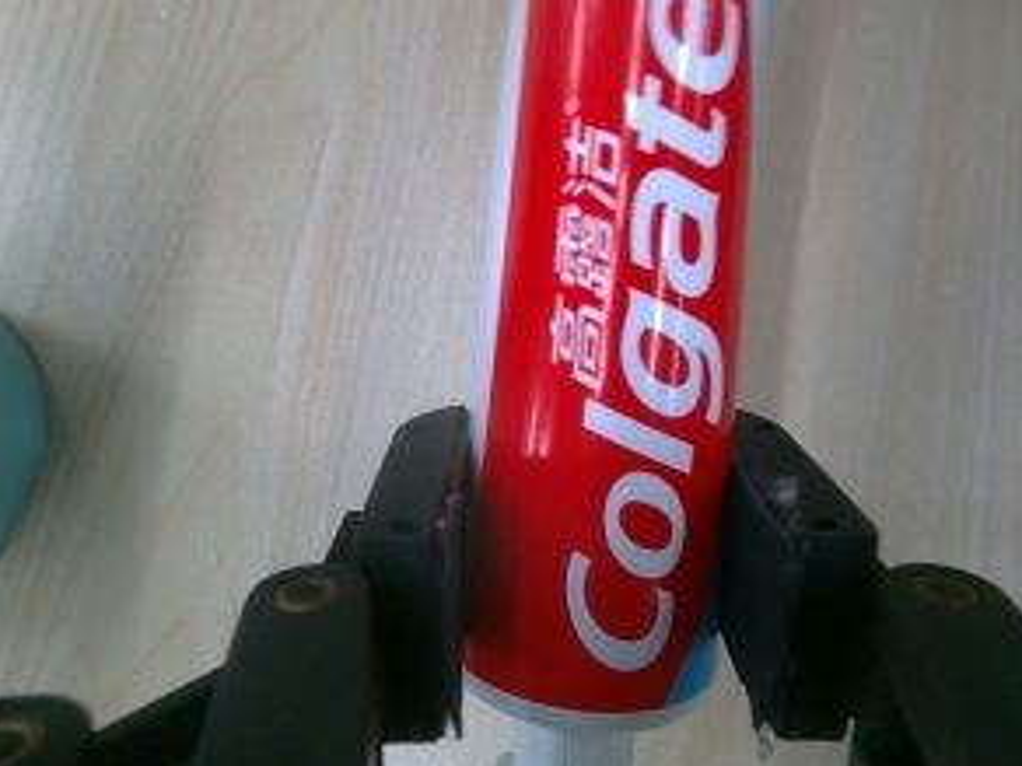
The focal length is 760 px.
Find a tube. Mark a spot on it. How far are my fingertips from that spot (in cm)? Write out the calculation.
Where the fingertips would meet: at (580, 463), depth ≈ 11.2 cm
Tube: at (610, 316), depth ≈ 8.3 cm
Ahead = object depth - fingertip depth = 8.3 - 11.2 = -2.9 cm
Right of the fingertips ≈ 0.1 cm
Down from the fingertips ≈ -1.8 cm
Total distance = √(ahead² + right² + down²) = √((-2.9)² + 0.1² + (-1.8)²) = 3.4 cm
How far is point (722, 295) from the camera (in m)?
0.09
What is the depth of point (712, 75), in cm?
8.3
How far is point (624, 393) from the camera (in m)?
0.08
